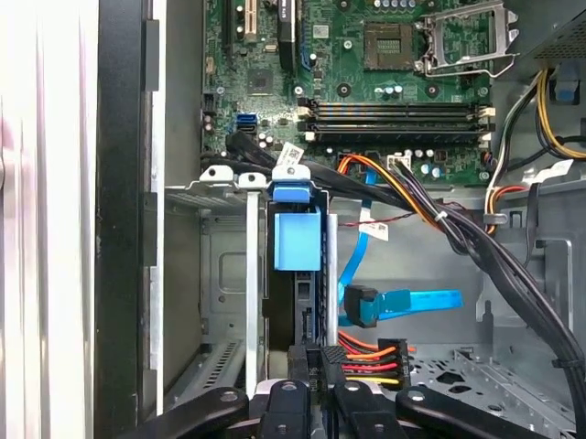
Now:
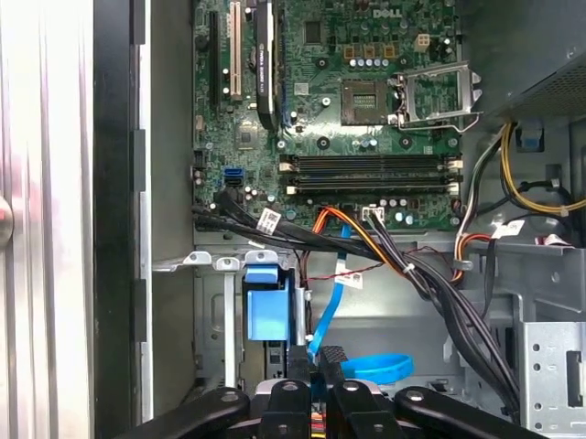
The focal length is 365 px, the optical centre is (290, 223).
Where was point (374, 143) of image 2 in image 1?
[398, 89]
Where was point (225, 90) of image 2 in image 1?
[239, 29]
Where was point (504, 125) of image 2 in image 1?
[540, 72]
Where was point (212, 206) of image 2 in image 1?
[223, 154]
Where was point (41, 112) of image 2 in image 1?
[36, 54]
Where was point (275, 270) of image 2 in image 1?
[306, 189]
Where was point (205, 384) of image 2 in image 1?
[211, 351]
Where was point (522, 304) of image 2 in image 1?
[571, 251]
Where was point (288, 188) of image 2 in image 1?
[307, 134]
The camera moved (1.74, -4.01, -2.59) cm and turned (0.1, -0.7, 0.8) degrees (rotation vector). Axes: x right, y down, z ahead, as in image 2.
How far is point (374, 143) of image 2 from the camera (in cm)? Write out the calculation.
Match in image 1: (398, 89)
Lens distortion: small
With the camera's turn undone = (398, 89) rotated by (-0.1, 0.7, -0.8) degrees = (401, 88)
Shift in y = 88 - 143 = -55 px
Pixels from centre = 88 - 223 = -135 px
Depth = (focal length * move down - pixels from centre * move ahead) / shift = (365 * (-4.01) - (-135) * (-2.59)) / (-55) = (-1463.65 - 349.65) / (-55) = -1813.3 / (-55) = 33.0 cm
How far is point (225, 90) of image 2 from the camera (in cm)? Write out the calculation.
Match in image 1: (239, 29)
Lens distortion: small
With the camera's turn undone = (239, 29) rotated by (-0.1, 0.7, -0.8) degrees = (241, 31)
Shift in y = 31 - 90 = -59 px
Pixels from centre = 31 - 223 = -192 px
Depth = (focal length * move down - pixels from centre * move ahead) / shift = (365 * (-4.01) - (-192) * (-2.59)) / (-59) = (-1463.65 - 497.28) / (-59) = -1960.93 / (-59) = 33.2 cm
